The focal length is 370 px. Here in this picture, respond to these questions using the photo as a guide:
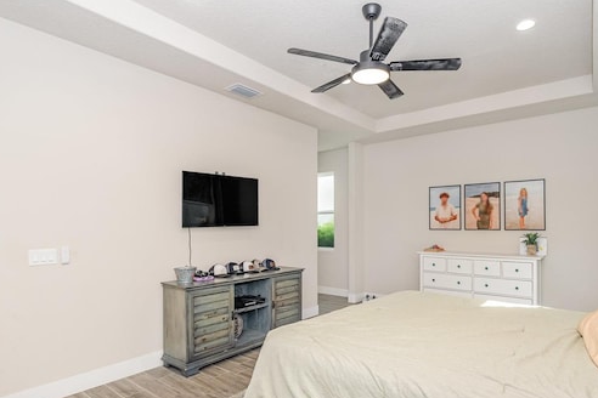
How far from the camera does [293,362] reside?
190cm

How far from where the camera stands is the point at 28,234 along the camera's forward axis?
9.71 ft

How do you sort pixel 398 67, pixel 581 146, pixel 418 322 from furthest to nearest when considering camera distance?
1. pixel 581 146
2. pixel 398 67
3. pixel 418 322

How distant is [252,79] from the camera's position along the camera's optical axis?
383 cm

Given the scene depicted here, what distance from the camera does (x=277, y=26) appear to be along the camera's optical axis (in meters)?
3.17

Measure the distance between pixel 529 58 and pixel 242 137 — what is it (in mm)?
3152

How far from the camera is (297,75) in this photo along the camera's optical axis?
4.14 metres

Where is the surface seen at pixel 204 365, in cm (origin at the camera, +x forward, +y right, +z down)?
(346, -86, 155)

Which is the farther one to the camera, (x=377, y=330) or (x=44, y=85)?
(x=44, y=85)

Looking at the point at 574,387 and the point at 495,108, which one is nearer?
the point at 574,387

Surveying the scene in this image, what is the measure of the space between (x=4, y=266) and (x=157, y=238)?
3.75 ft

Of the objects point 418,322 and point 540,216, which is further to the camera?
point 540,216

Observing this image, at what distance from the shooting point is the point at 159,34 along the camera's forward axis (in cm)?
312

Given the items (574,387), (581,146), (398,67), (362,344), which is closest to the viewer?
(574,387)

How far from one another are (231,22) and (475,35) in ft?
6.79

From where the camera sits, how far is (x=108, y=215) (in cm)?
338

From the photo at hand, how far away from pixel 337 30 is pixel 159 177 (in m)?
2.14

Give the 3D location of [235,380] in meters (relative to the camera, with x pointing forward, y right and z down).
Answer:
(3.20, -0.54, 1.57)

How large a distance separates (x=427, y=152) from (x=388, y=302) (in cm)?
354

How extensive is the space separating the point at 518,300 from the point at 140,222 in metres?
4.39

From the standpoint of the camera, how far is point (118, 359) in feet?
11.0

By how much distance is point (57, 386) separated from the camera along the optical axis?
118 inches

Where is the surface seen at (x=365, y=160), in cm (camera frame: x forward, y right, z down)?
(651, 118, -67)
